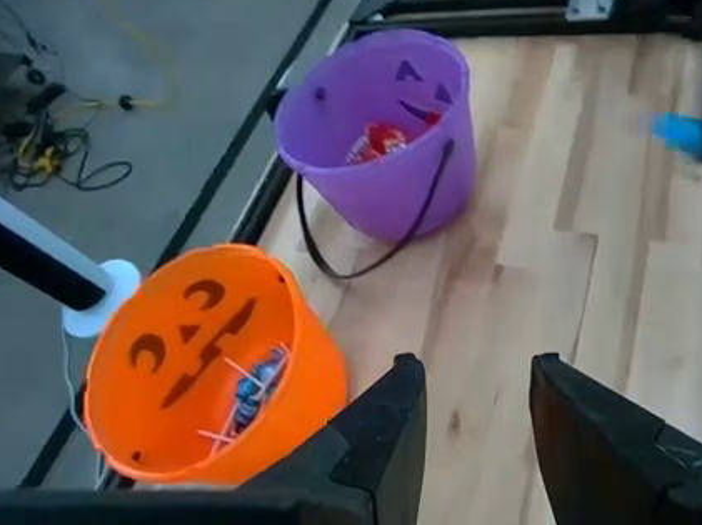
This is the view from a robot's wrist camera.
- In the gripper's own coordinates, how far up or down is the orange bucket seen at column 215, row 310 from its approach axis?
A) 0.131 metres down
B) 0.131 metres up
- A
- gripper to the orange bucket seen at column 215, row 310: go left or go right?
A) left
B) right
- A
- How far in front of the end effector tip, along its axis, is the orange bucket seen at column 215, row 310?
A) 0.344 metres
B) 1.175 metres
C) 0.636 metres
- A
